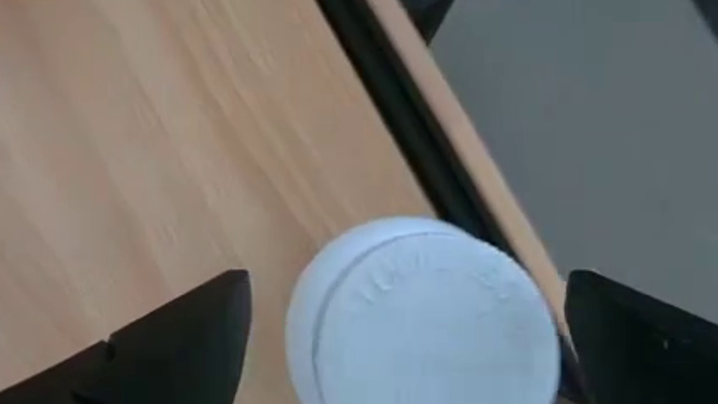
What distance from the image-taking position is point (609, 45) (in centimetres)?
118.5

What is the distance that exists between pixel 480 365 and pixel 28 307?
0.649 feet

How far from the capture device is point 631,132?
116.2cm

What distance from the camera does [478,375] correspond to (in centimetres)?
10.9

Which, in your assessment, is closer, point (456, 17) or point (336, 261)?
point (336, 261)

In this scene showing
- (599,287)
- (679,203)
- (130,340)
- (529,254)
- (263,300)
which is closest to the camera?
(130,340)

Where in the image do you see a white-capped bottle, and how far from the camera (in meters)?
(422,350), 0.108 meters

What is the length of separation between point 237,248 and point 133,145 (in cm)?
6.3

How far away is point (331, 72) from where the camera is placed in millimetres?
251

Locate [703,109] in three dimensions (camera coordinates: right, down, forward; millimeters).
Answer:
(746, -200, 1183)

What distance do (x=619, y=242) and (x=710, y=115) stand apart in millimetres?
357

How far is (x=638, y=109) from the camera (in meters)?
1.170

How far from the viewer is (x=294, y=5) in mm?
254

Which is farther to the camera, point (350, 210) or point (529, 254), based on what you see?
point (529, 254)

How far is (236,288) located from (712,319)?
128.6 centimetres

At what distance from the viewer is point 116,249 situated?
0.232 metres

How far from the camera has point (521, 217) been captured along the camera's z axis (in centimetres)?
29.4

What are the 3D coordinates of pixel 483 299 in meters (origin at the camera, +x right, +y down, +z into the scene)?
(0.025, 0.019, 0.111)
